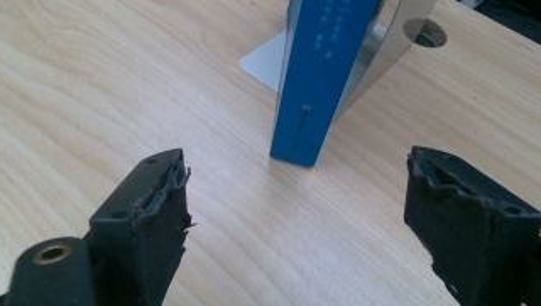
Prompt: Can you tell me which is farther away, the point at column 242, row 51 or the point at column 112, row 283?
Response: the point at column 242, row 51

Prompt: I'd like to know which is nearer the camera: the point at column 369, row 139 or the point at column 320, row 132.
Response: the point at column 320, row 132

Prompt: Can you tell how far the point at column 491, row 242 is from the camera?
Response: around 68 mm

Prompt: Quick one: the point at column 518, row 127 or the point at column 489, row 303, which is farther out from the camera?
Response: the point at column 518, row 127

